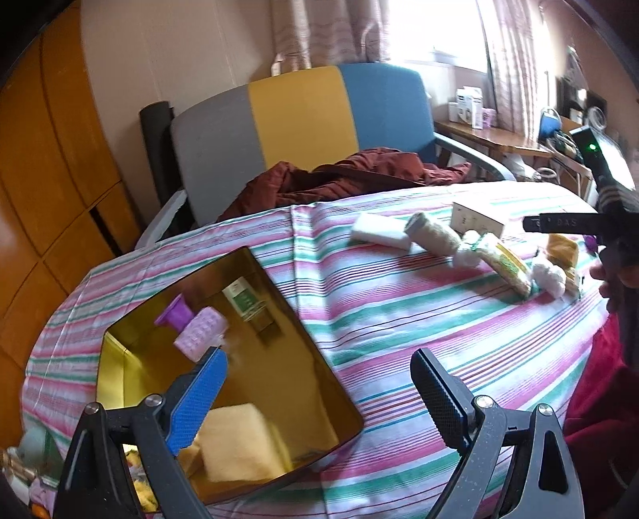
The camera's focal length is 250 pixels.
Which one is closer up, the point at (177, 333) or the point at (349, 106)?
the point at (177, 333)
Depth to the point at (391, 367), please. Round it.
22 centimetres
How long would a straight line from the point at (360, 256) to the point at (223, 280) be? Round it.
20 centimetres
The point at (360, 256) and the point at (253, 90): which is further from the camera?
the point at (253, 90)
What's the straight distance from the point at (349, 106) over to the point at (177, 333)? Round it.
97 centimetres
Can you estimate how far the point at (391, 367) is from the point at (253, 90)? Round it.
106 centimetres
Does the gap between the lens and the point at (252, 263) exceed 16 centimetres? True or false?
true
